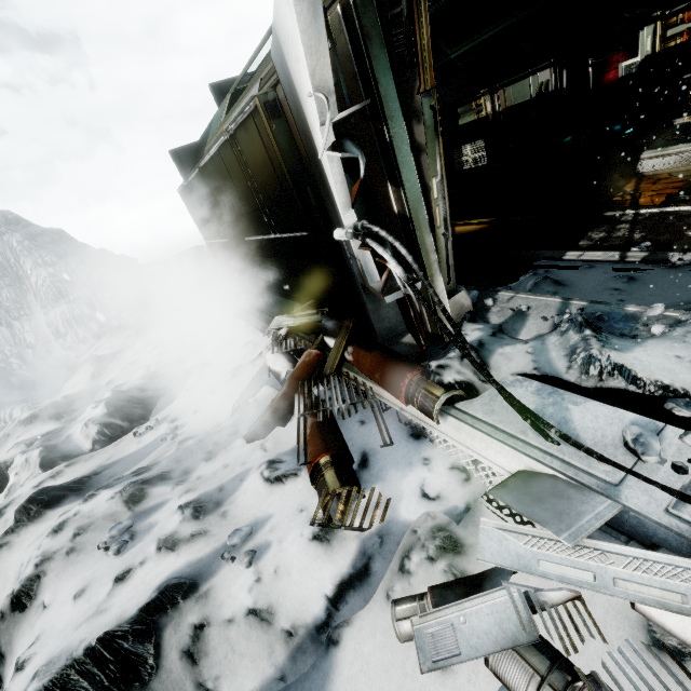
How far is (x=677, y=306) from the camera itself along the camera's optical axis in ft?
10.0

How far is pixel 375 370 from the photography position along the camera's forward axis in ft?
10.4

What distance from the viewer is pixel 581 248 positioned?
197 inches

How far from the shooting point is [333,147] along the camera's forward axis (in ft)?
7.17

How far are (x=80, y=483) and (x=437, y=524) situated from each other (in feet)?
13.4

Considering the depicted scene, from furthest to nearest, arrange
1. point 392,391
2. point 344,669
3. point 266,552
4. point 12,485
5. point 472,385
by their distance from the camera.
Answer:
point 12,485, point 392,391, point 472,385, point 266,552, point 344,669

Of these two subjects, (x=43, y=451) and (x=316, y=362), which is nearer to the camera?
(x=316, y=362)

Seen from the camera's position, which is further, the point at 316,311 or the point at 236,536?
the point at 316,311

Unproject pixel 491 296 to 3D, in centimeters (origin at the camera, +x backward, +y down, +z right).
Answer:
(-382, -54, 162)

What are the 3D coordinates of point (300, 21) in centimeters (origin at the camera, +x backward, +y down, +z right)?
(-172, -162, -22)

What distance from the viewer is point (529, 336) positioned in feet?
9.82

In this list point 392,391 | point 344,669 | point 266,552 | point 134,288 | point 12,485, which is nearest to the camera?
point 344,669

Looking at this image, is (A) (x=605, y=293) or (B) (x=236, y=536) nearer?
(B) (x=236, y=536)

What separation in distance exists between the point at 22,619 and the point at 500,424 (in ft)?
11.7

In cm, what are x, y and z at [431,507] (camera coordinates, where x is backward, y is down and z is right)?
(-228, 107, 57)

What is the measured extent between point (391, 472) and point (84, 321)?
12.0 m

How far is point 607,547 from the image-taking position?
147cm

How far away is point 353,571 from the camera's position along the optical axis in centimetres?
217

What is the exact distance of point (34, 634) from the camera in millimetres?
2289

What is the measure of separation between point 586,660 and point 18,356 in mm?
14102

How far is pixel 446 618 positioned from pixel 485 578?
0.25 meters

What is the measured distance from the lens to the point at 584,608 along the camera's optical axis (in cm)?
149

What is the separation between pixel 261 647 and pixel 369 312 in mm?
2692
